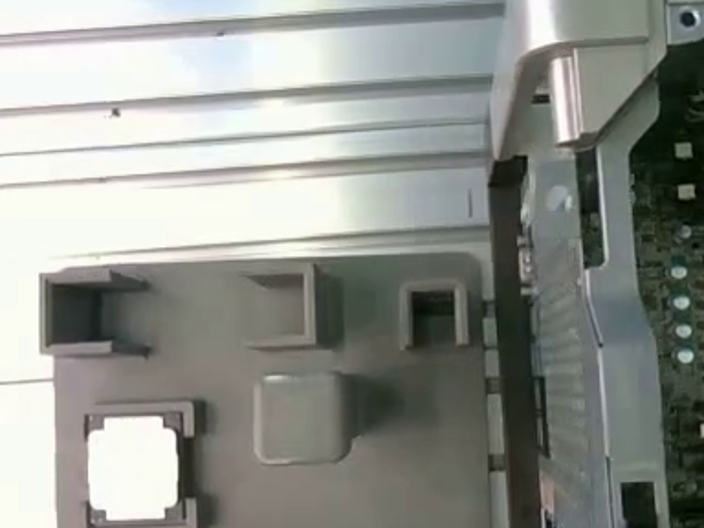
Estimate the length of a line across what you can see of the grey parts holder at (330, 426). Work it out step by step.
True size ≈ 21.7 cm
Opposite edges: (57, 473), (487, 456)
Size in the image = √((487 - 57)² + (473 - 456)²) = 430 px
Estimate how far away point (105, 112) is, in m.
0.379
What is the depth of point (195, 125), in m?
0.379
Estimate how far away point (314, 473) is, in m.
0.366
